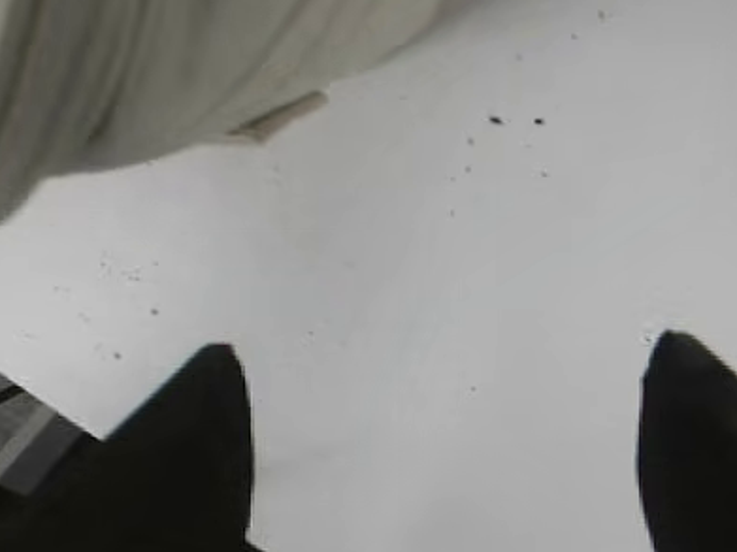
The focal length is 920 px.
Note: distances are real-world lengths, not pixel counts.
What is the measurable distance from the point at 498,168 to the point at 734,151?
6.1 cm

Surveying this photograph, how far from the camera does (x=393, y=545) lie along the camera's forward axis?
1.017ft

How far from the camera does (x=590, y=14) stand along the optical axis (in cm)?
22.1

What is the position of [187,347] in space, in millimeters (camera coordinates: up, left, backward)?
(-24, 60, -320)

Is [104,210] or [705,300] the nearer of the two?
[705,300]

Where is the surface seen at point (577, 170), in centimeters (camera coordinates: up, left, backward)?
(2.8, -5.5, -23.7)

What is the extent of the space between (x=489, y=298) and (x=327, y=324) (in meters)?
0.06

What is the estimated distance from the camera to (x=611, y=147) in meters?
0.23

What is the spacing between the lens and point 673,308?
0.24 m

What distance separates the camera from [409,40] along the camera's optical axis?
24.4cm

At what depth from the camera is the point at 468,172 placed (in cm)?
25.1

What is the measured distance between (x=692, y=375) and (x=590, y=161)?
0.14m

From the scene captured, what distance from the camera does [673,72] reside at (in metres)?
0.22

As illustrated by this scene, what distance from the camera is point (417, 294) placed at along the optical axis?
10.72 inches

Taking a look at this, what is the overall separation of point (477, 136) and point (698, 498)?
0.529ft

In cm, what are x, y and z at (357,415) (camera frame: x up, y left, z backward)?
(-4.4, 0.3, -29.8)

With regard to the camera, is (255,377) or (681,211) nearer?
(681,211)

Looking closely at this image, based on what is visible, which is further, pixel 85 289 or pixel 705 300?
pixel 85 289

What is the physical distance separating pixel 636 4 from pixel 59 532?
18.3 centimetres

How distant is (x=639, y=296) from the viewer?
24.1 centimetres

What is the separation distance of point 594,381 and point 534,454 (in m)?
0.03
